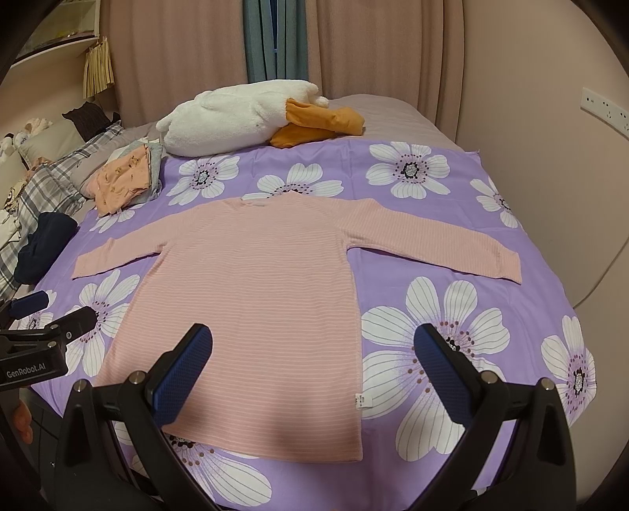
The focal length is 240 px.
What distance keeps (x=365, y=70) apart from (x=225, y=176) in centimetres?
102.8

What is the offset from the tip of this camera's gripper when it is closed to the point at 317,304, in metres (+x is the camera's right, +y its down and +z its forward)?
(0.002, 0.028, 0.197)

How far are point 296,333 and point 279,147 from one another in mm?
534

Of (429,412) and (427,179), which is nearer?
(429,412)

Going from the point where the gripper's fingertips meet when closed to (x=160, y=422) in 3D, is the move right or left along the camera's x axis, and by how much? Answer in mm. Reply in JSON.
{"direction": "left", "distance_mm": 53}

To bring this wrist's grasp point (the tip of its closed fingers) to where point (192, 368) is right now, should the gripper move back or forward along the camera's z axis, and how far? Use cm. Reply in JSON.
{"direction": "back", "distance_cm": 4.5}

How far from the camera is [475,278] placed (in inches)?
13.43

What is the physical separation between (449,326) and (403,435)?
0.529 feet

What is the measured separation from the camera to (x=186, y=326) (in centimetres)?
30.5

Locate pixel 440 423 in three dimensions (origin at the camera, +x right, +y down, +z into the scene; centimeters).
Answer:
(13.9, 18.7, 19.5)

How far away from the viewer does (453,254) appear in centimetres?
38.1

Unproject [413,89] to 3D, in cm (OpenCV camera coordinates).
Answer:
(56.3, -95.8, 105.8)

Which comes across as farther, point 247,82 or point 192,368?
point 247,82

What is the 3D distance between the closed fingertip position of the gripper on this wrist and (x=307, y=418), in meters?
0.162

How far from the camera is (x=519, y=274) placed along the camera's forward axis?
32.8 cm

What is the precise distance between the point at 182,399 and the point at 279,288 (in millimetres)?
280

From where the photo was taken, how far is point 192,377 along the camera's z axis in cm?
8.2

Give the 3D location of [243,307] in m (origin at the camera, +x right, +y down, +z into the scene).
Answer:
(-0.103, 0.073, 0.328)

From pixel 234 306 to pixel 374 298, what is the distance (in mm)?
201

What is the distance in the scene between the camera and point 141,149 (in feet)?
1.907

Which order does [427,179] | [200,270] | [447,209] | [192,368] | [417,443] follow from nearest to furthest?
[192,368]
[417,443]
[200,270]
[447,209]
[427,179]

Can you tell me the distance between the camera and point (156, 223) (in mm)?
504

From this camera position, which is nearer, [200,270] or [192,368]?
[192,368]

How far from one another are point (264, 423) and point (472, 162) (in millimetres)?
810

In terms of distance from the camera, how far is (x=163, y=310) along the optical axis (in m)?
0.323

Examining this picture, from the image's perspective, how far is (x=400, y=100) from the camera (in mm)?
1114

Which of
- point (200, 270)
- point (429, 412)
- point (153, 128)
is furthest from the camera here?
point (153, 128)
